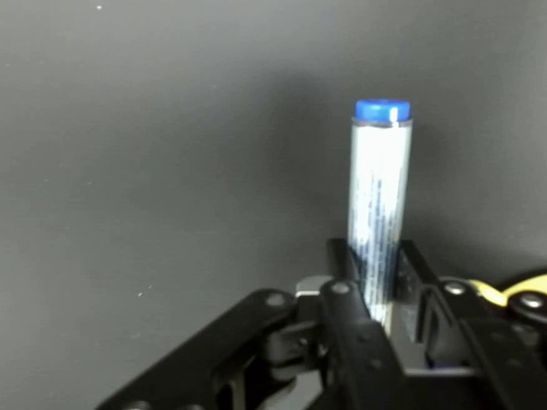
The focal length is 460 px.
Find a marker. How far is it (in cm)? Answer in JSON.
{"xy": [380, 184], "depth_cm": 14.7}
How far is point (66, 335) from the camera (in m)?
0.246
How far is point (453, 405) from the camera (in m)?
0.087
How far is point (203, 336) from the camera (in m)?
0.106
